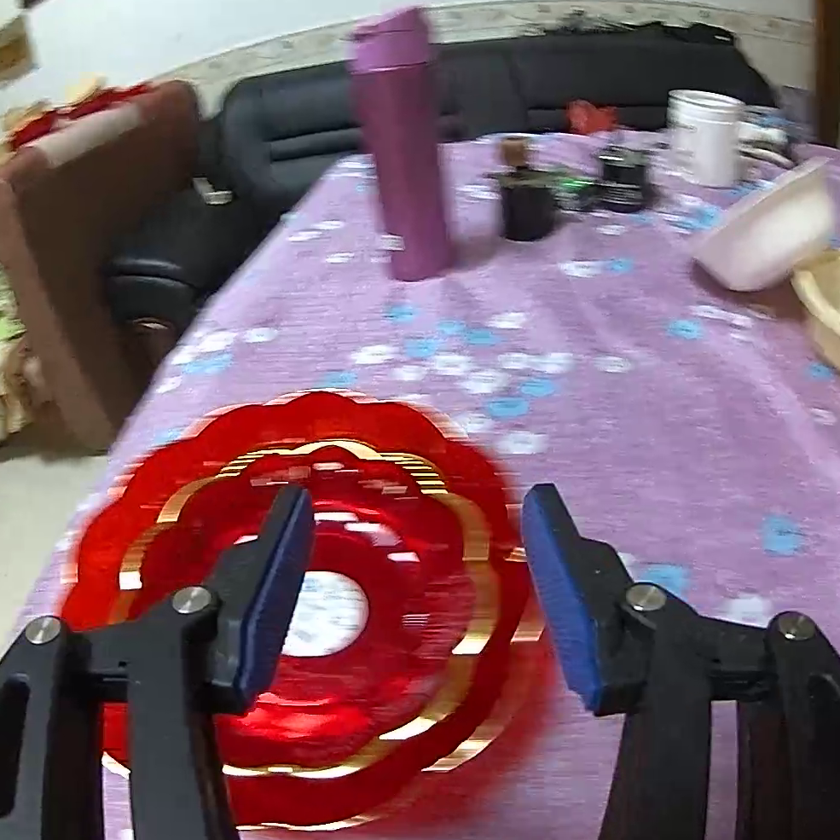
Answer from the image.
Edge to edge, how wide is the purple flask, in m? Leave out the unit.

0.060

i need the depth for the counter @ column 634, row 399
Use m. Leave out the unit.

0.295

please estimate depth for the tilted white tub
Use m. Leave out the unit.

0.292

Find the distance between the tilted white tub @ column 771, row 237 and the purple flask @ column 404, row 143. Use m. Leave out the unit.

0.279

